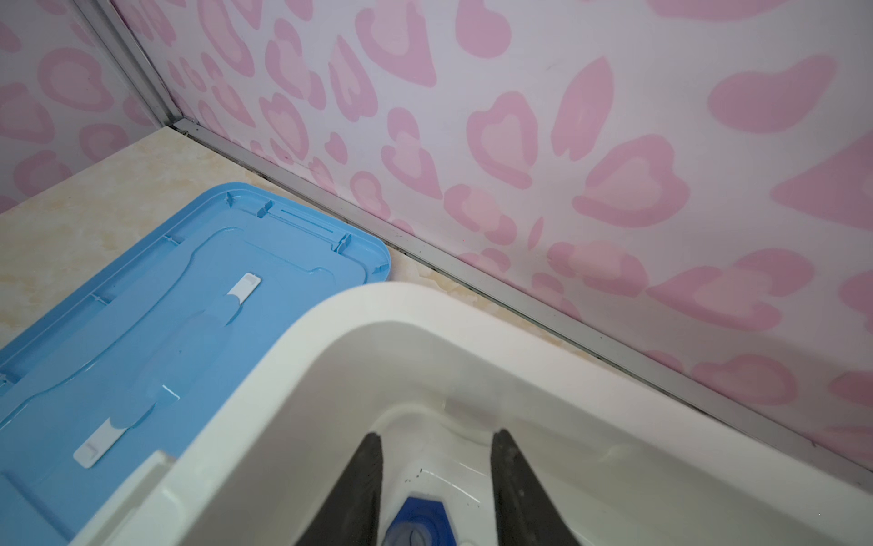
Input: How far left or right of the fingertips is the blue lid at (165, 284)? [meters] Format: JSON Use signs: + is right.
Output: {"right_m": -0.254}
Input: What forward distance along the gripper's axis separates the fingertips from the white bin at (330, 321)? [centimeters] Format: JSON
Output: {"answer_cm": 1.1}
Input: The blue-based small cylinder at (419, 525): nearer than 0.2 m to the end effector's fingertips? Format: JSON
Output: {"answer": true}
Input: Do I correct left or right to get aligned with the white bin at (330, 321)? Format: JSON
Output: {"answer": "left"}
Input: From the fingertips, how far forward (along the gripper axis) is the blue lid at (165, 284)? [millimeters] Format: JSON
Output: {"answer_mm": 198}
